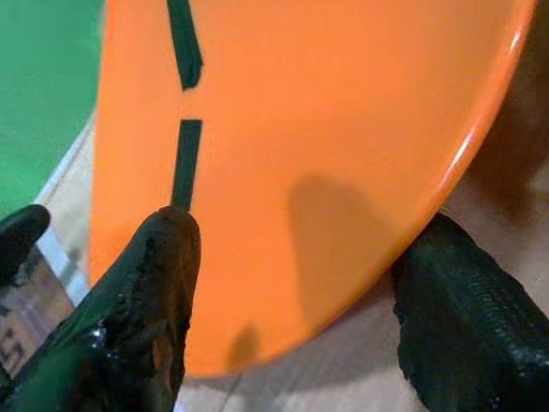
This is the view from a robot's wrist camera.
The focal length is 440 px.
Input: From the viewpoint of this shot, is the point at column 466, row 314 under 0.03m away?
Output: Nope
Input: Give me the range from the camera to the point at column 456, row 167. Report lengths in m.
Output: Around 0.076m
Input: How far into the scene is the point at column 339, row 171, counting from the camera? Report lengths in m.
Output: Around 0.102m
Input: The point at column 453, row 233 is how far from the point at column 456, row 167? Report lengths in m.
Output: Around 0.012m
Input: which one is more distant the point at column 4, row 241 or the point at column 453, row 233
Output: The point at column 4, row 241
